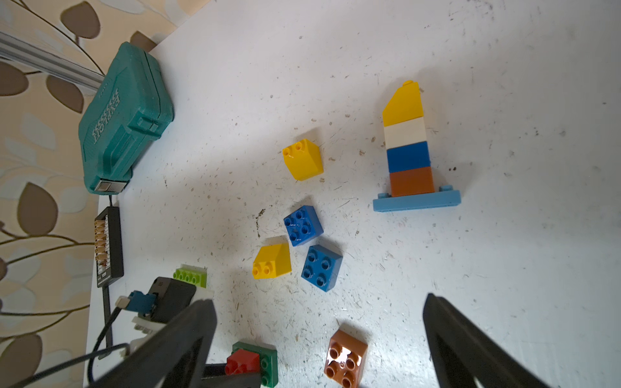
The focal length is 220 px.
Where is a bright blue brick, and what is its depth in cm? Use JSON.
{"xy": [408, 156], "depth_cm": 17.8}
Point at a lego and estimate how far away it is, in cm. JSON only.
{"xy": [302, 155], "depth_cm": 23.1}
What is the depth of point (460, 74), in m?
0.20
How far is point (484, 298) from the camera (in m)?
0.17
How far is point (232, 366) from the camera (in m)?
0.24
